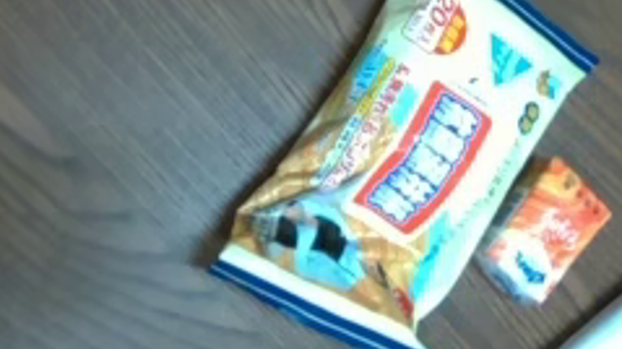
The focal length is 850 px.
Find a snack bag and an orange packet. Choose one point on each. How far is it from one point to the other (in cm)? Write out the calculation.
Snack bag: at (363, 225), depth ≈ 46.3 cm
Orange packet: at (553, 220), depth ≈ 49.7 cm
Gap in the image plane ≈ 11.0 cm
Depth gap = 49.7 − 46.3 = 3.4 cm
Total distance = √(gap in the image plane² + depth gap²) = √(11.0² + 3.4²) = 11.5 cm
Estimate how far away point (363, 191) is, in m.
0.450
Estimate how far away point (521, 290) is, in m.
0.493
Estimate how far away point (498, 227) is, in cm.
49.0
